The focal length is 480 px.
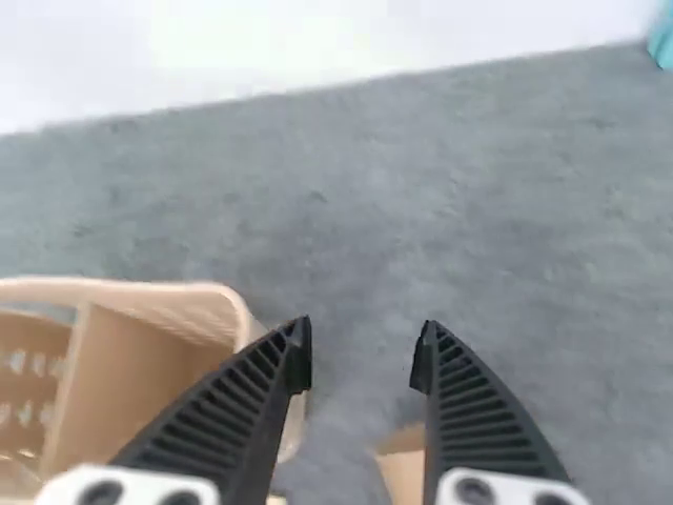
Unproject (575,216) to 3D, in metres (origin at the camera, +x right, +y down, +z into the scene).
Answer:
(0.164, -0.021, 0.323)

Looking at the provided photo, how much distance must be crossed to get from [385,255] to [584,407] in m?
0.151

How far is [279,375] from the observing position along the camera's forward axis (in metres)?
0.106

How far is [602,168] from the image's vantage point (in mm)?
333

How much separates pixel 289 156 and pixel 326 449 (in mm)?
205

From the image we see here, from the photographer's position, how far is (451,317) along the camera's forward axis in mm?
309

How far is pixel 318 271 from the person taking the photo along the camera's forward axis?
1.069 ft

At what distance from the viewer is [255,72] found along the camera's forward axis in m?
0.372

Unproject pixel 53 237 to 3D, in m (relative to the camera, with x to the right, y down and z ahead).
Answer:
(-0.206, -0.008, 0.355)

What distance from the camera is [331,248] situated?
0.330 metres

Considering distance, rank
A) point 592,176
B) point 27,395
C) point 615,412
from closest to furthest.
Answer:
1. point 27,395
2. point 615,412
3. point 592,176

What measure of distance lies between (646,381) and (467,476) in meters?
0.274

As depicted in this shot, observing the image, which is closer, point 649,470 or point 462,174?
point 649,470

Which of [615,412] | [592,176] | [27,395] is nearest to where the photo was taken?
[27,395]

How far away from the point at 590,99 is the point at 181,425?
1.205 feet

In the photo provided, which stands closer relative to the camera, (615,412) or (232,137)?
(615,412)

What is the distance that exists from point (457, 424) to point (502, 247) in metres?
0.249

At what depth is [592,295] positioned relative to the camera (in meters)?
0.306

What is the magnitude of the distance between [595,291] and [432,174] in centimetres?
13.1

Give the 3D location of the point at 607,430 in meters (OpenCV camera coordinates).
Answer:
(0.162, 0.108, 0.281)

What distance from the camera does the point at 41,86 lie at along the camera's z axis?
0.367 m

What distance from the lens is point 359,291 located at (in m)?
0.319

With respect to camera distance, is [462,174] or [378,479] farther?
[462,174]
